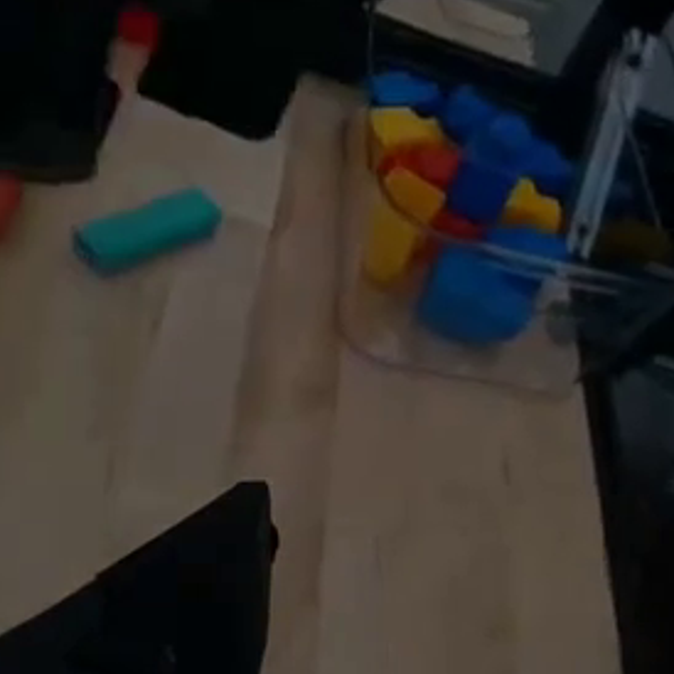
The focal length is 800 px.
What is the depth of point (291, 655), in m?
0.327
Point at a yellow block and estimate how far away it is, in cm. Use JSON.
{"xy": [530, 207], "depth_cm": 48.2}
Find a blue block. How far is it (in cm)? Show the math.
Location: (399, 92)
Edge pixels: (369, 86), (441, 98)
Span in the image = √((441 − 369)² + (98 − 86)²) = 73 px
Actual span ≈ 5.0 cm
Distance = focal length × actual span ÷ span in the image = 800 × 5.0 ÷ 73 = 54.8 cm
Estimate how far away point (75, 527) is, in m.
0.326
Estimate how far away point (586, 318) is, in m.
0.504
